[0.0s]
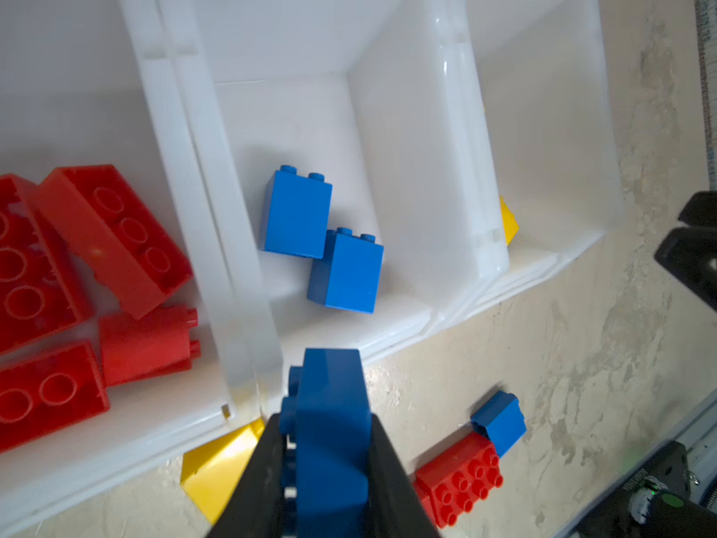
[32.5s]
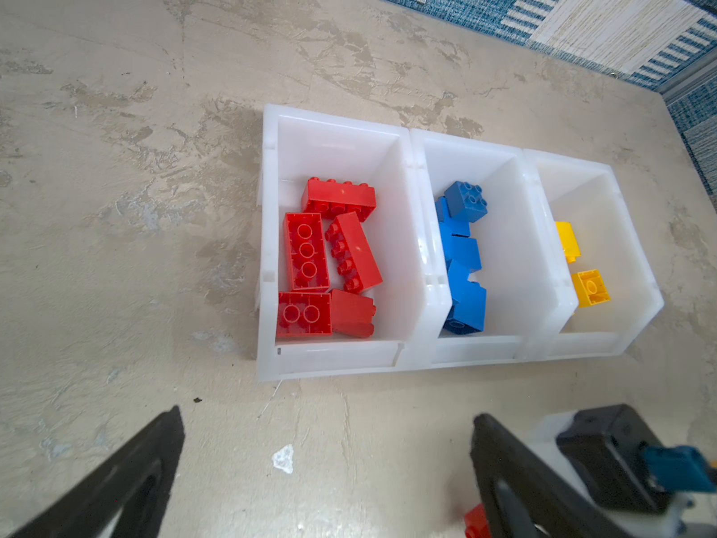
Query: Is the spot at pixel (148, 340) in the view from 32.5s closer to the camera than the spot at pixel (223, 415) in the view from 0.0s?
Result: no
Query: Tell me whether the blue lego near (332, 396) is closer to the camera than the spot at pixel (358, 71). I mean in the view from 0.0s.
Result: yes
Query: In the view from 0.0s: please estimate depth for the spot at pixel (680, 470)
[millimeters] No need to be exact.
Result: about 390 millimetres
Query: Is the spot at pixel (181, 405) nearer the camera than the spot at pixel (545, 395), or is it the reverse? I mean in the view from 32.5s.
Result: the spot at pixel (181, 405)
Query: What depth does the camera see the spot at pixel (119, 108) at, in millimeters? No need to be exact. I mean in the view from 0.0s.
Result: about 137 millimetres
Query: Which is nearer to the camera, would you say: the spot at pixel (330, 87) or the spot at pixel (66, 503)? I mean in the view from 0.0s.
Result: the spot at pixel (66, 503)
